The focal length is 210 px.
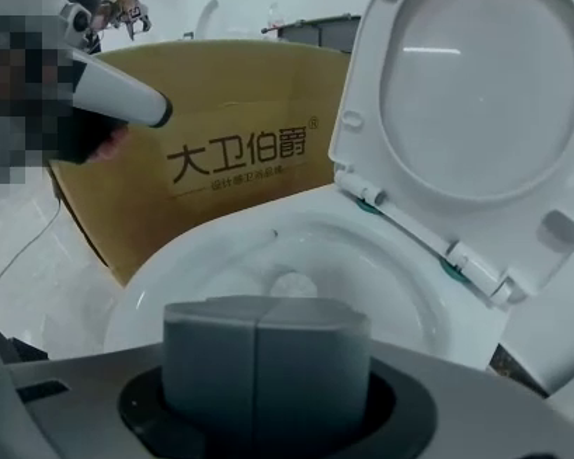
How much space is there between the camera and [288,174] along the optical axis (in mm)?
566

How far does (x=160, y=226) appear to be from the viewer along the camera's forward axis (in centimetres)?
44.1

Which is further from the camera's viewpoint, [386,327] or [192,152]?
[192,152]

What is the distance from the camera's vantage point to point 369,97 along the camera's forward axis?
0.875 ft

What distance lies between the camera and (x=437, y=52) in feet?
0.596

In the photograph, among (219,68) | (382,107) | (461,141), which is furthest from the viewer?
(219,68)

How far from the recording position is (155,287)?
0.220 metres

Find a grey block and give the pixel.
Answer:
(264, 354)

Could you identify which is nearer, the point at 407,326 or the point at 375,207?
the point at 407,326

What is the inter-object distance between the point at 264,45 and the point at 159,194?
0.371 m

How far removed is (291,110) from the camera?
0.461m

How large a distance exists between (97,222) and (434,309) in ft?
1.947

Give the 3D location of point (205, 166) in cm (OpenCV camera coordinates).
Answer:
(-17.4, -13.6, 42.9)

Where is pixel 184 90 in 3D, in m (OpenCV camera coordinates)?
(-0.184, -0.251, 0.321)

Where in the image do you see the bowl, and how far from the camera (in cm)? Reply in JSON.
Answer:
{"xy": [185, 280], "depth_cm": 26.2}

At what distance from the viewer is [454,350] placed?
17.0 centimetres

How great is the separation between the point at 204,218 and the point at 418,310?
471mm

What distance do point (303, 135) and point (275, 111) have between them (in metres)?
0.106

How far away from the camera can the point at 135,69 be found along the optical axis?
25.3cm
